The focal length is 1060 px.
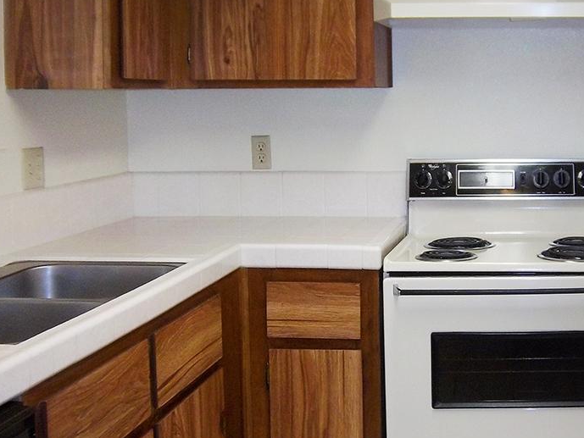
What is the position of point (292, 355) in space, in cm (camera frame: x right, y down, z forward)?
(0, 36, 279)

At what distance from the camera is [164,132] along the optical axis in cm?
352

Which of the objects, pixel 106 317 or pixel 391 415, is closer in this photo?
pixel 106 317

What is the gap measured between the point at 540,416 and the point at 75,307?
129cm

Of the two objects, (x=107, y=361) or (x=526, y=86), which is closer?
(x=107, y=361)

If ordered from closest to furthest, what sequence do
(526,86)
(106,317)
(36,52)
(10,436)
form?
(10,436)
(106,317)
(36,52)
(526,86)

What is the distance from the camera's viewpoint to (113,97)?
134 inches

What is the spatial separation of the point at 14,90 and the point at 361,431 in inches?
49.7

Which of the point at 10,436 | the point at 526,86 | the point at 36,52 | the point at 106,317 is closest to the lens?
the point at 10,436

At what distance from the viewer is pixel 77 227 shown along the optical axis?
307 cm

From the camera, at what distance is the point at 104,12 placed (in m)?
2.59

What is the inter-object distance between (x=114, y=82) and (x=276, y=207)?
0.94m

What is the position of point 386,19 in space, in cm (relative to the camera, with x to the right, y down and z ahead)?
(26, -56, 296)

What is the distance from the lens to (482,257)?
2.82 m

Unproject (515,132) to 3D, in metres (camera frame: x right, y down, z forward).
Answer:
(0.71, -0.27, 3.32)

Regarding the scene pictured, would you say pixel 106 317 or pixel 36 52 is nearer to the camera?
pixel 106 317

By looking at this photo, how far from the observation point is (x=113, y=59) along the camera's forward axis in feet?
8.64

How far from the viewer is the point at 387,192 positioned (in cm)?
339

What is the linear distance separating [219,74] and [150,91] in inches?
20.3

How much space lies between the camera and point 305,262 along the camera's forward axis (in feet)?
9.09

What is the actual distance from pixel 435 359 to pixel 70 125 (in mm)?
1234

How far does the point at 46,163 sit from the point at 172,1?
567 millimetres

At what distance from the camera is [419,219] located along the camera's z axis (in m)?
3.28
